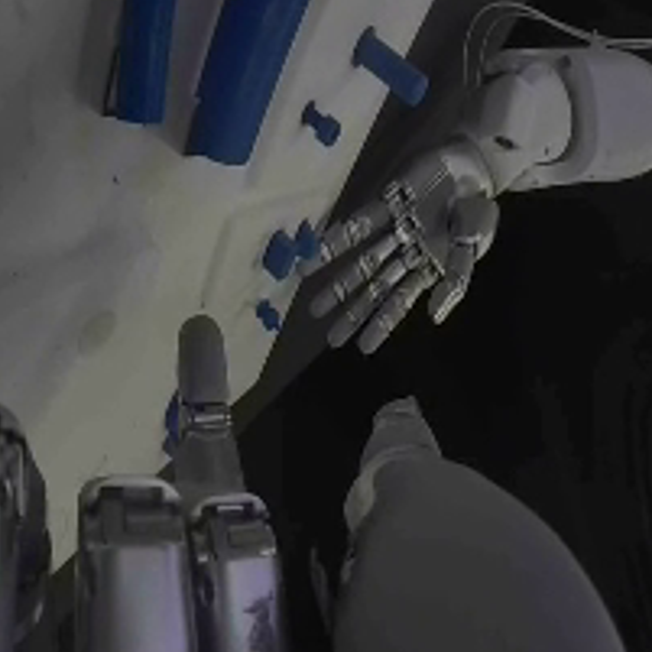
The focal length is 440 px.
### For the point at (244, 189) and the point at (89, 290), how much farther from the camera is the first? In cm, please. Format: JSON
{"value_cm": 7.7}

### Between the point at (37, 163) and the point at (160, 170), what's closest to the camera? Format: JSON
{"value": "point at (37, 163)"}

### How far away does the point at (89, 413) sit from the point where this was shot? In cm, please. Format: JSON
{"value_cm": 22.2}

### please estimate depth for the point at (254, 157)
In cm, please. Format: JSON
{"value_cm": 24.1}

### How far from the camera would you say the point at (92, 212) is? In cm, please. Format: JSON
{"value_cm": 15.9}

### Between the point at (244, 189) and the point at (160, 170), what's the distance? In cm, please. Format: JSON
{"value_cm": 7.6}

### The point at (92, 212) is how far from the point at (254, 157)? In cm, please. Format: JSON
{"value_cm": 10.5}

